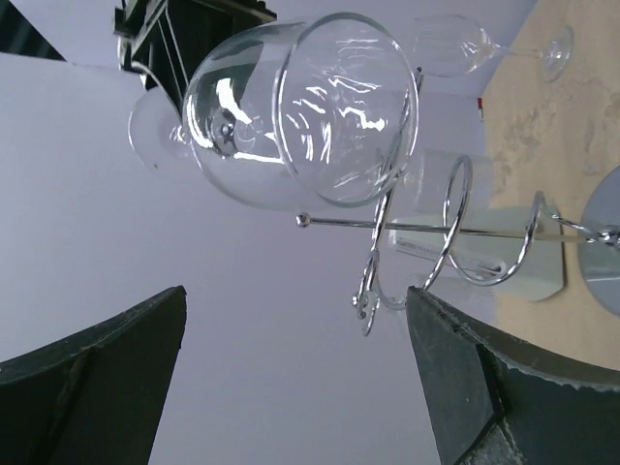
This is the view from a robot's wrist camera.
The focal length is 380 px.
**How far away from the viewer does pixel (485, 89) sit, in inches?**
Approx. 29.4 inches.

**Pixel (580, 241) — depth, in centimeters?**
Approx. 38.6 centimeters.

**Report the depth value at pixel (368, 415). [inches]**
Approx. 23.4 inches.

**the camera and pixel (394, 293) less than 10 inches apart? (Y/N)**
N.

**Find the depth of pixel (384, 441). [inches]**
Approx. 22.9 inches.

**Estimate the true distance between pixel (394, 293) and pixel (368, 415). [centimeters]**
Approx. 20.4 centimeters.

